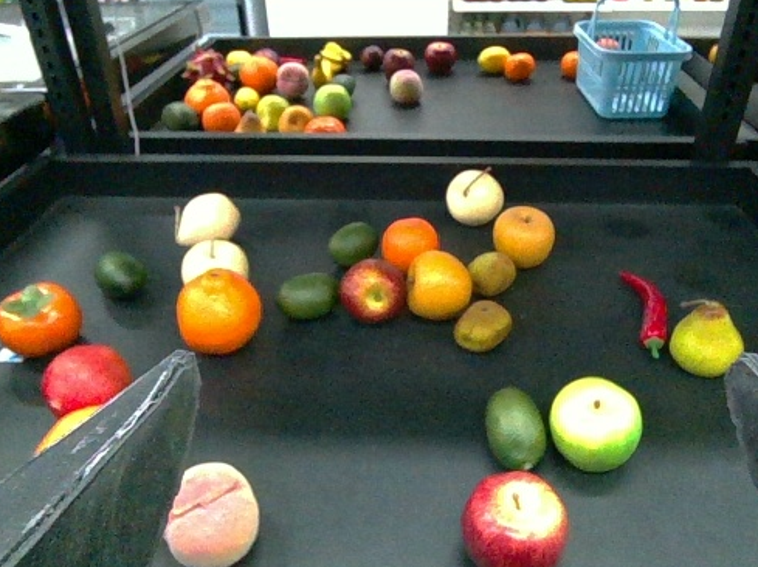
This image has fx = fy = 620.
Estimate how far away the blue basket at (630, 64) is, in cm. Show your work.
Physical size: about 27.6 cm
Opposite edges: (578, 55), (690, 55)
Apparent size = 690 - 578 = 112 px
Distance from the camera = focal length * physical size / apparent size = 620 * 27.6 / 112 = 152.8 cm
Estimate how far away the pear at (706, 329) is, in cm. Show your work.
Physical size: about 8.5 cm
Opposite edges: (706, 299), (706, 377)
Apparent size = 377 - 299 = 78 px
Distance from the camera = focal length * physical size / apparent size = 620 * 8.5 / 78 = 67.6 cm
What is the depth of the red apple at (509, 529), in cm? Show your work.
Physical size: about 8.1 cm
Opposite edges: (462, 529), (568, 529)
Apparent size = 568 - 462 = 106 px
Distance from the camera = focal length * physical size / apparent size = 620 * 8.1 / 106 = 47.4 cm
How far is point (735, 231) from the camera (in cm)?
96.0
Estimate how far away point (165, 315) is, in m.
0.78
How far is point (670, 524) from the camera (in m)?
0.53
